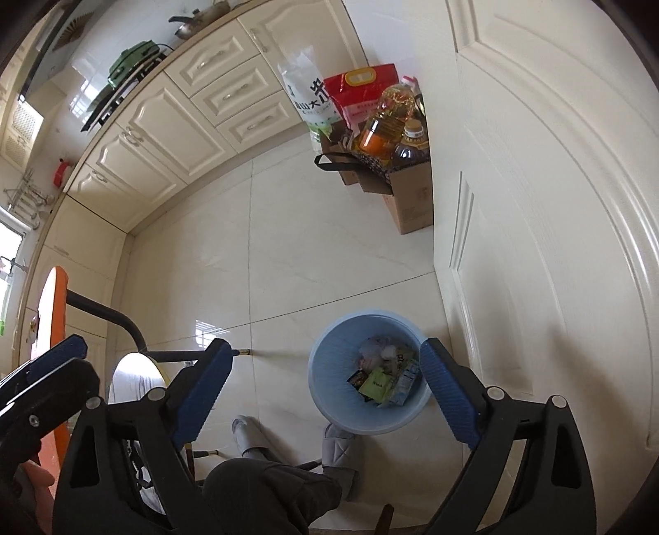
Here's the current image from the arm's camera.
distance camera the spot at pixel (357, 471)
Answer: 56.8 cm.
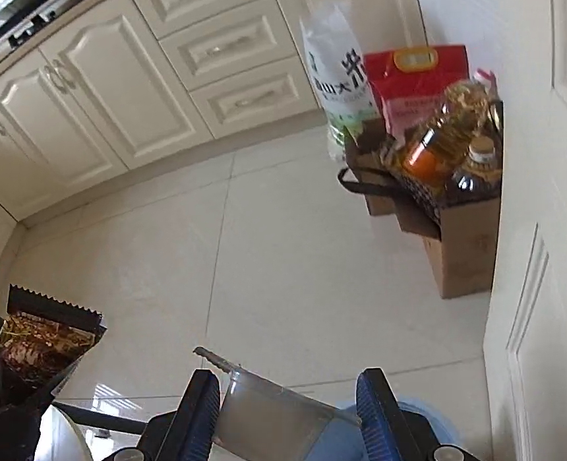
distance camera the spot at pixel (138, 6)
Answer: 114.1 cm.
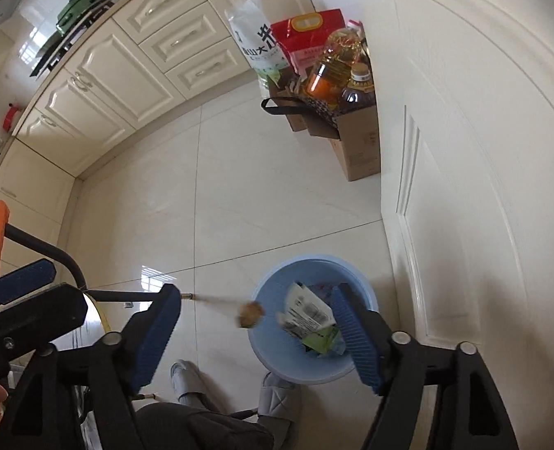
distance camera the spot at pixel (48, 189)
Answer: 133.5 cm.
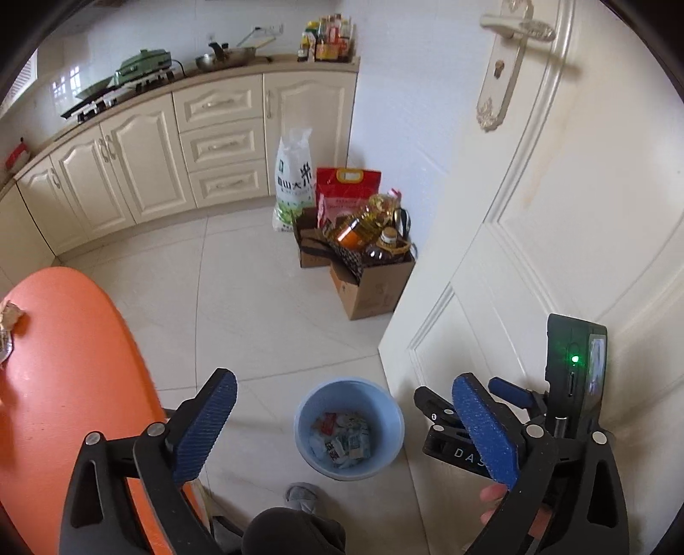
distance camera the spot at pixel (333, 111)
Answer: 113.9 cm.
